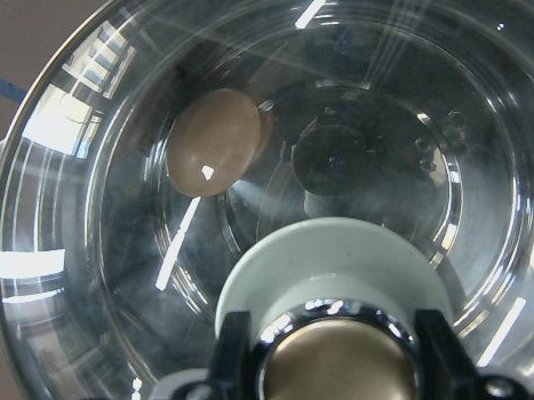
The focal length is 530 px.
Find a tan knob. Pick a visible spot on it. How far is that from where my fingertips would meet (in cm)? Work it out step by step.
Where the fingertips would meet: pixel (332, 340), depth: about 16.0 cm
Tan knob: pixel (340, 370), depth: about 13.1 cm
Ahead = object depth - fingertip depth = 13.1 - 16.0 = -2.9 cm
Right of the fingertips: about 0.0 cm
Down from the fingertips: about -0.3 cm
Total distance = sqrt(ahead^2 + right^2 + down^2) = sqrt((-2.9)^2 + 0.0^2 + (-0.3)^2) = 2.9 cm
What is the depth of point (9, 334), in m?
0.187
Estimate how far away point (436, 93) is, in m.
0.247
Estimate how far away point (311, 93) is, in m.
0.261
